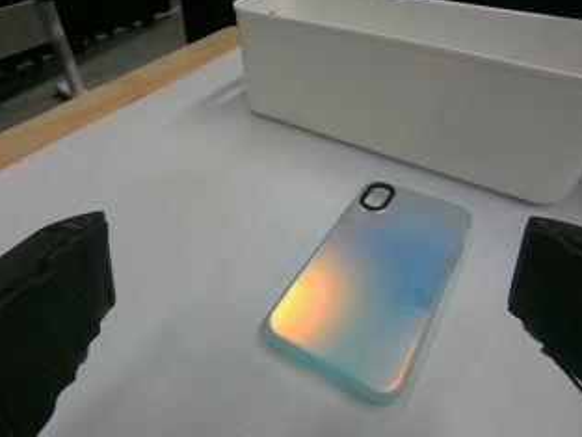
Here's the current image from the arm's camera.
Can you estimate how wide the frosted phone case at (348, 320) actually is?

0.074 m

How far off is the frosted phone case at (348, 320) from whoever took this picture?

0.215 m

